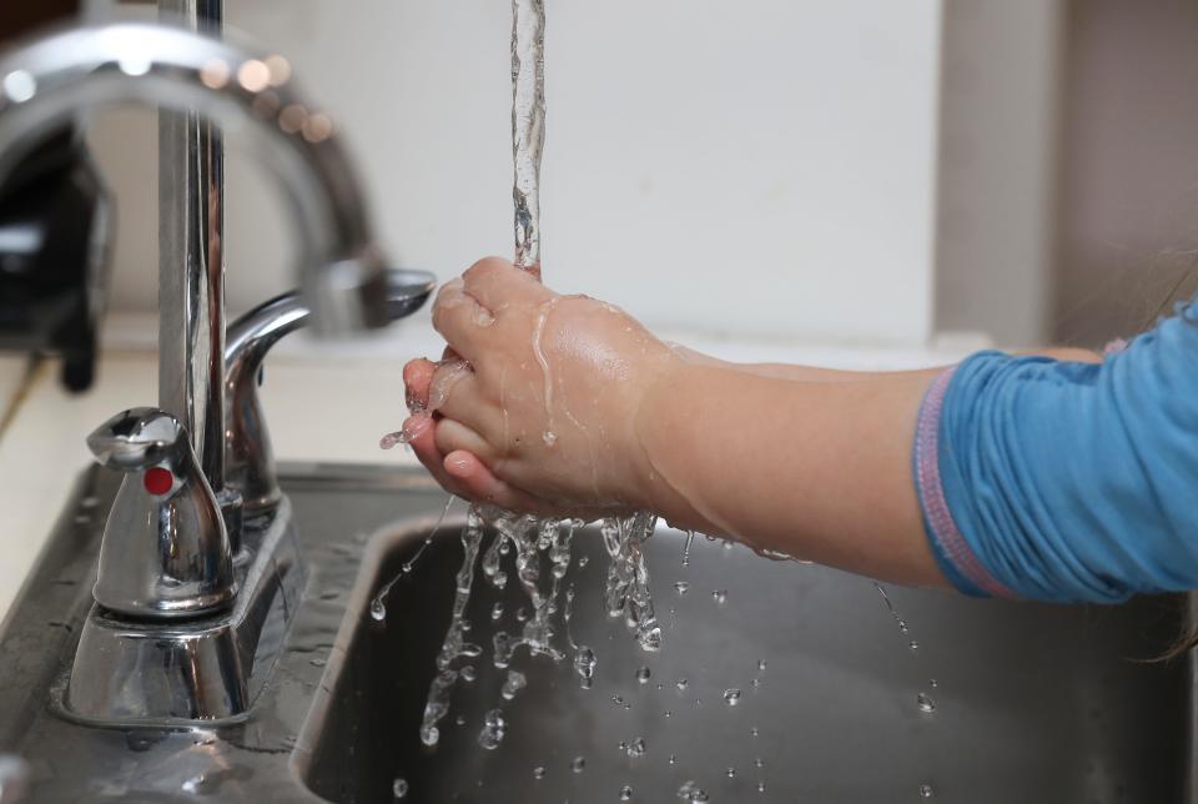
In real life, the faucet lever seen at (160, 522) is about seven centimetres long.
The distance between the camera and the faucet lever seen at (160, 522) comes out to seventy-four centimetres.
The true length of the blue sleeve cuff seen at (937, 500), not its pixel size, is six centimetres.
